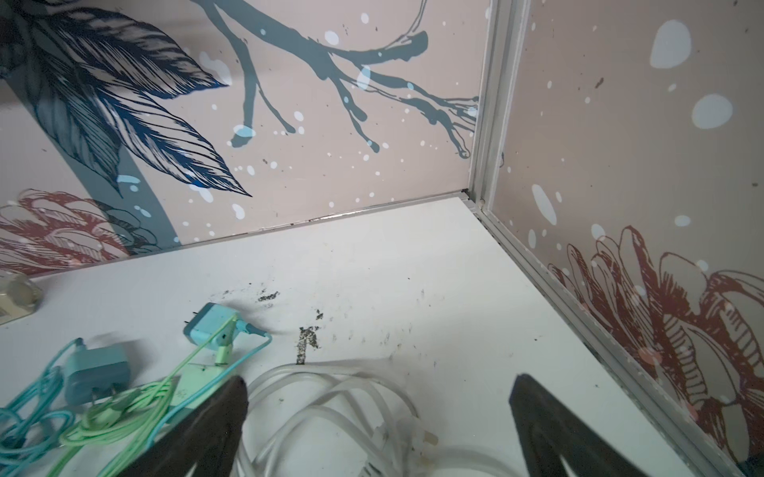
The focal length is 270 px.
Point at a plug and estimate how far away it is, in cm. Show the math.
Location: (96, 370)
Edges: (96, 348), (98, 398)
Size in the image = √((98 - 96)² + (398 - 348)²) = 50 px
True size ≈ 4.8 cm
Depth = focal length · true size / size in the image = 270 · 4.8 / 50 = 25.9 cm
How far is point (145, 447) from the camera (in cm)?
21.0
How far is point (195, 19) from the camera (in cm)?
34.0
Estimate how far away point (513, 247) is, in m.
0.435
